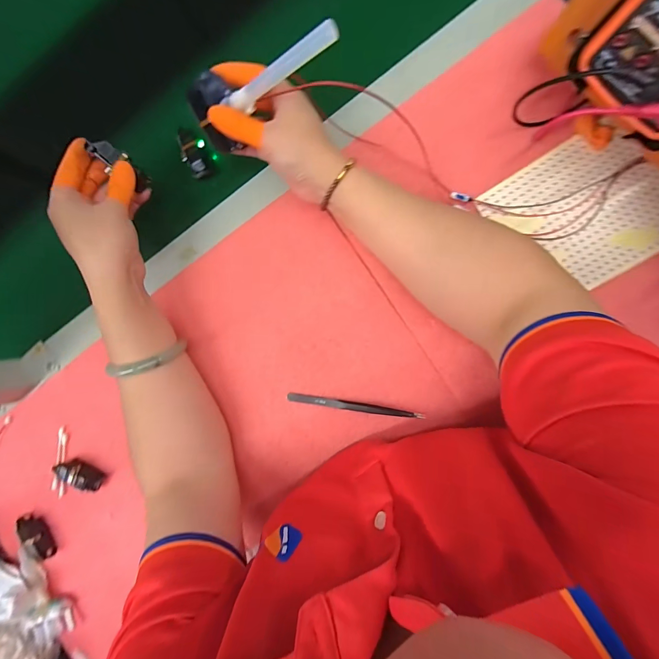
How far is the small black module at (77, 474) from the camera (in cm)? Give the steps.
Edge pixels: (56, 464), (103, 485)
Actual span across the line of sight ≈ 5.7 cm
Span in pixels = √((103 − 56)² + (485 − 464)²) = 51 px
Focal length ≈ 330 px
Depth = focal length × actual span / span in pixels = 330 × 5.7 / 51 = 36.9 cm
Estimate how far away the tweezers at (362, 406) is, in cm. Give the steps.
Edge pixels: (287, 396), (422, 417)
Actual span across the line of sight ≈ 13.8 cm
Span in pixels = √((422 − 287)² + (417 − 396)²) = 137 px
Depth = focal length × actual span / span in pixels = 330 × 13.8 / 137 = 33.2 cm
